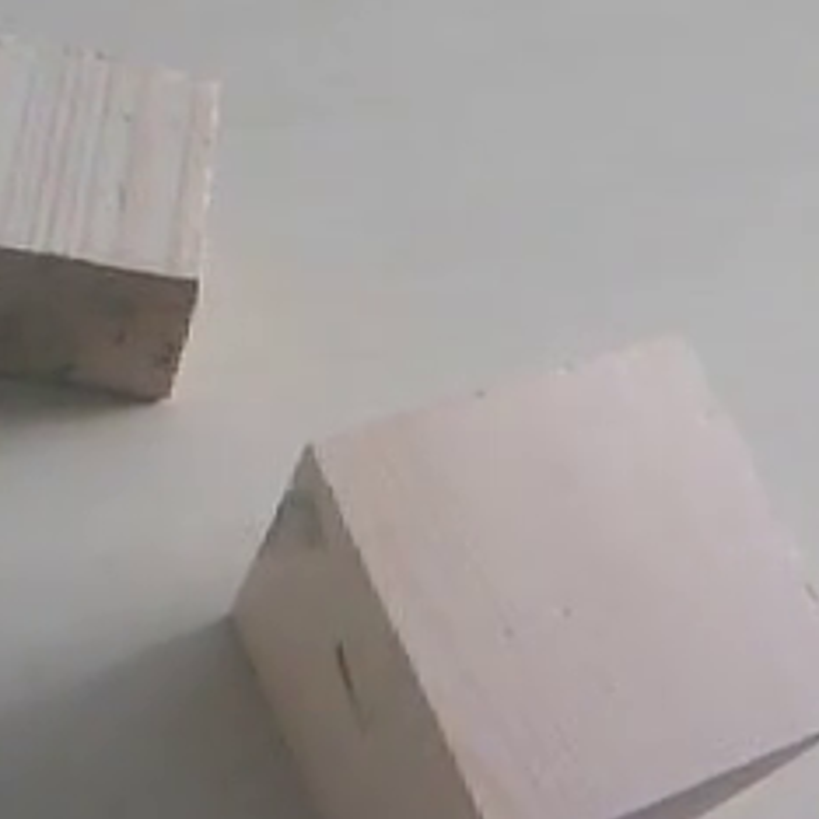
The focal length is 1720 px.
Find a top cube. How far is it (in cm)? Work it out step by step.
Location: (78, 204)
Edge pixels: (52, 379), (108, 62)
Apparent span = √((108 − 52)² + (379 − 62)²) = 322 px
Actual span ≈ 6.6 cm
Distance = focal length × actual span ÷ apparent span = 1720 × 6.6 ÷ 322 = 35.3 cm
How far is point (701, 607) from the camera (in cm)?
30.3
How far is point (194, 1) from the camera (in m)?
0.427
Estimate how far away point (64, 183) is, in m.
0.339
